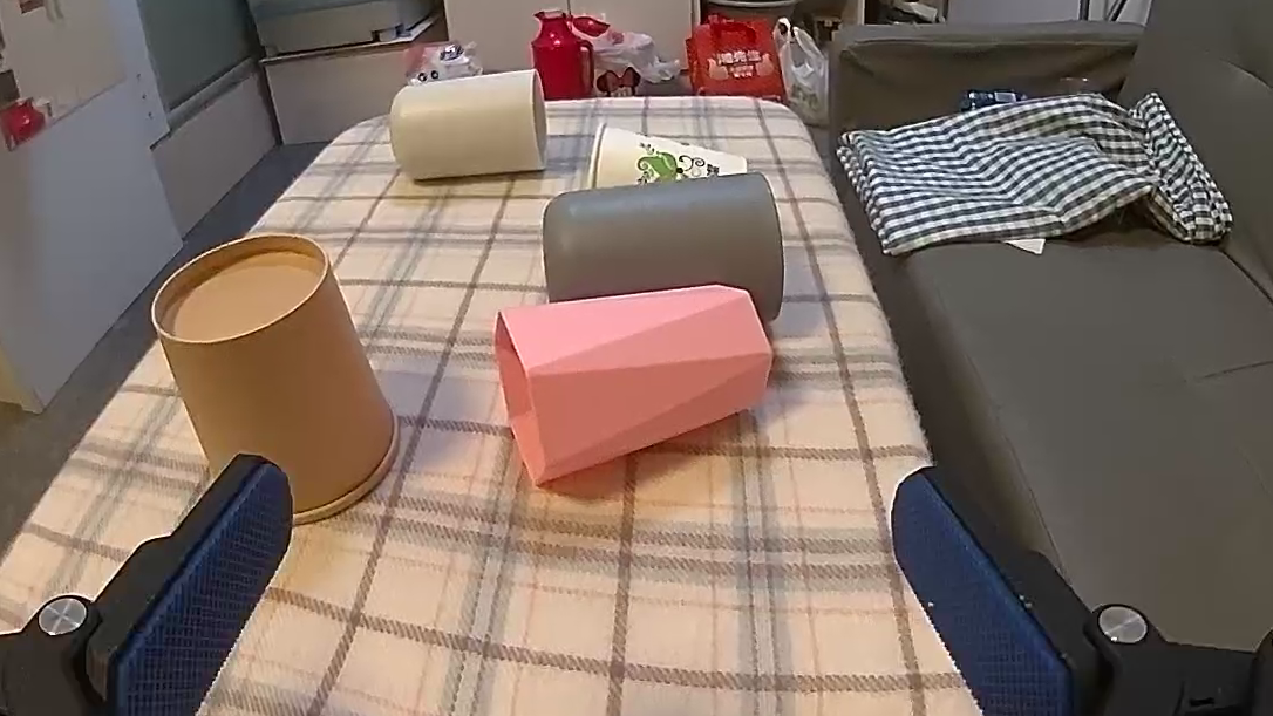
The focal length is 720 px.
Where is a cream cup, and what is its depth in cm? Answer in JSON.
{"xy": [470, 141], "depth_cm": 47.3}
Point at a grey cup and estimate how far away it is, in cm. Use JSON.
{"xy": [667, 238], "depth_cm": 30.4}
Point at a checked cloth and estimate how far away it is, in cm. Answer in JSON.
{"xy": [1030, 174], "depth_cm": 77.7}
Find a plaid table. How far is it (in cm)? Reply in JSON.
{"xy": [597, 654], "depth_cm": 20.3}
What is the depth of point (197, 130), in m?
1.636
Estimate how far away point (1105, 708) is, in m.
0.048
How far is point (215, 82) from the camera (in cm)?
173.2
